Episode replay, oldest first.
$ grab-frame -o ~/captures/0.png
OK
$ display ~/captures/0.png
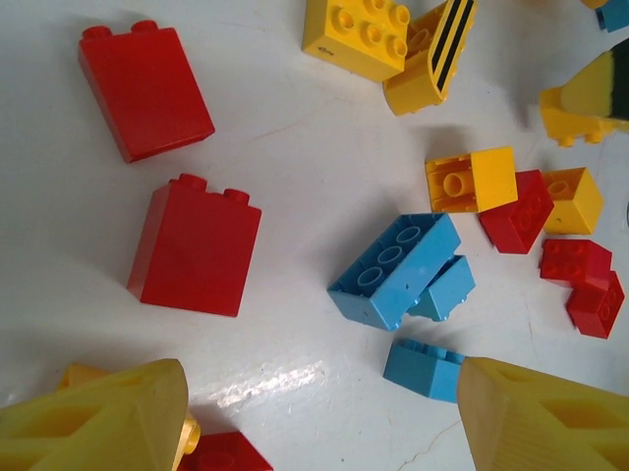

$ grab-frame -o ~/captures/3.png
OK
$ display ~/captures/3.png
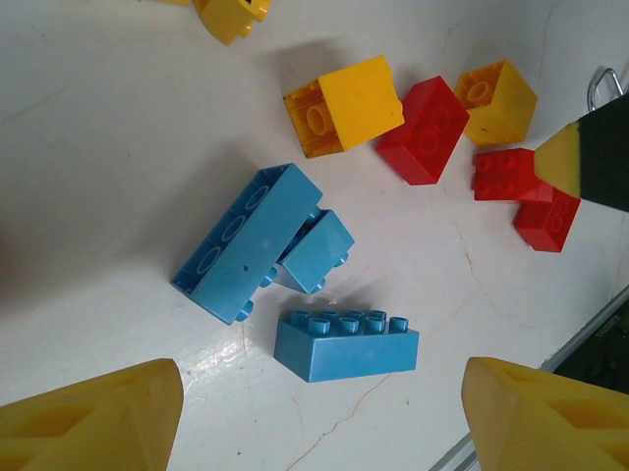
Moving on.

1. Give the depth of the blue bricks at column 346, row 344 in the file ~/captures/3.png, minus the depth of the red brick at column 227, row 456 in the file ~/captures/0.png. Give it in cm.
2.7 cm
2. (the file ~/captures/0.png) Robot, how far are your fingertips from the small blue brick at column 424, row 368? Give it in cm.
11.3 cm
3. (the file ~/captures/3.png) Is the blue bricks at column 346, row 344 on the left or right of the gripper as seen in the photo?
right
